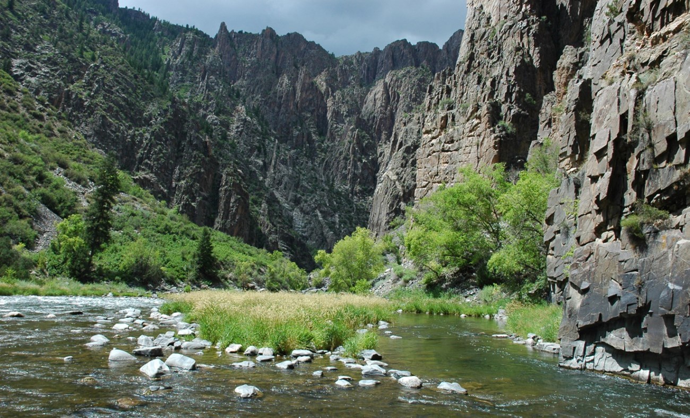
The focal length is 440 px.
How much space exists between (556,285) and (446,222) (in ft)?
74.6

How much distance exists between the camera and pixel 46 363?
34.0 ft

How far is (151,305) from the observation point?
32719 millimetres

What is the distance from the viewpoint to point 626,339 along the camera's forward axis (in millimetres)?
11180

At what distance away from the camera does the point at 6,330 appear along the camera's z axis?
49.3 ft

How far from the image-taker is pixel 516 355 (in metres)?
14.8

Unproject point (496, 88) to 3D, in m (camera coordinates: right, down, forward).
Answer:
(24.62, -19.68, 72.31)

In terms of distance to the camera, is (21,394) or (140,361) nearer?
(21,394)

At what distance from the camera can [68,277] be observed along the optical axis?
4481cm

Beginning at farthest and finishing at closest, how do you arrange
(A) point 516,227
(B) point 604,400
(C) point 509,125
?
(C) point 509,125, (A) point 516,227, (B) point 604,400

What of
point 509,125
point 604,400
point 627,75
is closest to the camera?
point 604,400

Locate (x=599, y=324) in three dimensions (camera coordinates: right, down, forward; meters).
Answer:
(6.95, 3.17, 12.11)

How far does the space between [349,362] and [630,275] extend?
7.71 metres

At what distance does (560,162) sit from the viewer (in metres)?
24.4

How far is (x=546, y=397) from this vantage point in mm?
9578

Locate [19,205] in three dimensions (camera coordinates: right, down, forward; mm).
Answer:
(-36452, -446, 49656)

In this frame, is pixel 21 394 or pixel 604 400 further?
pixel 604 400

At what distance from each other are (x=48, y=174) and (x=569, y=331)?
66883mm

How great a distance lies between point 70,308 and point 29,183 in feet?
130

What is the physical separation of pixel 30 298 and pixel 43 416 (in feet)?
98.1

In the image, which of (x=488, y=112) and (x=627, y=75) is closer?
(x=627, y=75)

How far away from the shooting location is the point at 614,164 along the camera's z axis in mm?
12883

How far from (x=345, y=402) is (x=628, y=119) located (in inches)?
436
